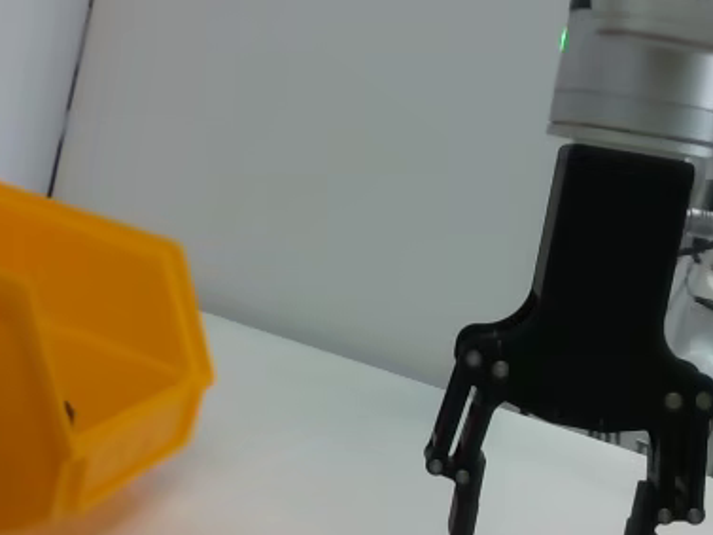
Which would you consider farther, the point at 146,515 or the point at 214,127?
the point at 214,127

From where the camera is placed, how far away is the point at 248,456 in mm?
652

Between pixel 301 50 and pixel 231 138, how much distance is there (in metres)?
0.091

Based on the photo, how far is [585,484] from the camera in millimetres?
761

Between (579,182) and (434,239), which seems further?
(434,239)

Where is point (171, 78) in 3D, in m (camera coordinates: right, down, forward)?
(-0.150, -0.153, 0.926)

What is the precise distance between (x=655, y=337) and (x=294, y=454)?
308 mm

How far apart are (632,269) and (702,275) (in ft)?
5.161

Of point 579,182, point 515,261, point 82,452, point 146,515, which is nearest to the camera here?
point 579,182

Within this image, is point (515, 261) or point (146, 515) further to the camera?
point (515, 261)

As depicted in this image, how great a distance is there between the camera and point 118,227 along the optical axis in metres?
0.577

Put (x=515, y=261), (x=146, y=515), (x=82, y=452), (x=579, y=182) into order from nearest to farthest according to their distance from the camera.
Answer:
(x=579, y=182) → (x=82, y=452) → (x=146, y=515) → (x=515, y=261)

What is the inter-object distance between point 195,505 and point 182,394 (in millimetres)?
62

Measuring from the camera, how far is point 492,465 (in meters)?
0.746

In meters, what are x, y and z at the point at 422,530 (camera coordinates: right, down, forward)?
(0.035, 0.141, 0.621)

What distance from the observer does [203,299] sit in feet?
3.112

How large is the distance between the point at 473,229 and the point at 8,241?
40.7 centimetres

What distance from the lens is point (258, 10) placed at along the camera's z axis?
903 mm

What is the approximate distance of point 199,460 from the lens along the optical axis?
63.1 cm

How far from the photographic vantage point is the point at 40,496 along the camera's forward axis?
0.460m

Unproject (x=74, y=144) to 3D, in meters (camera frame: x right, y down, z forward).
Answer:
(-0.234, -0.102, 0.952)

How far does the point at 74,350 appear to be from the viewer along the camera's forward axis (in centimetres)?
58.4

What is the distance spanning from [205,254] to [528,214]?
26.3 centimetres
